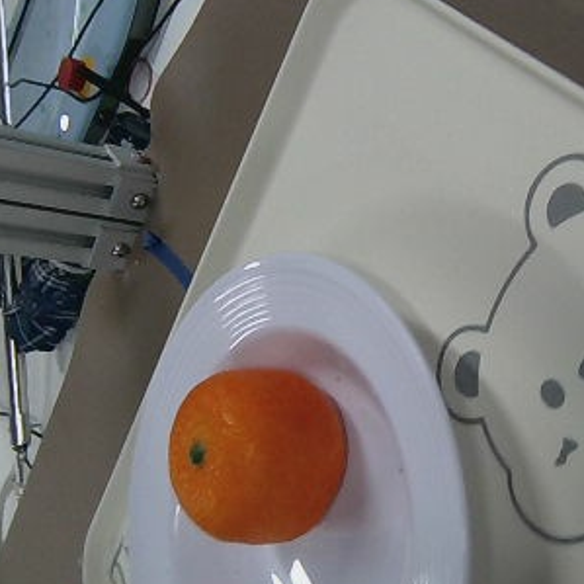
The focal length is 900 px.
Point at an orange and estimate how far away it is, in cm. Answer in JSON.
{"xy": [258, 446], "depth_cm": 33.7}
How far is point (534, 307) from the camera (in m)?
0.31
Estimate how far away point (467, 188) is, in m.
0.33
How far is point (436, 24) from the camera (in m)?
0.35
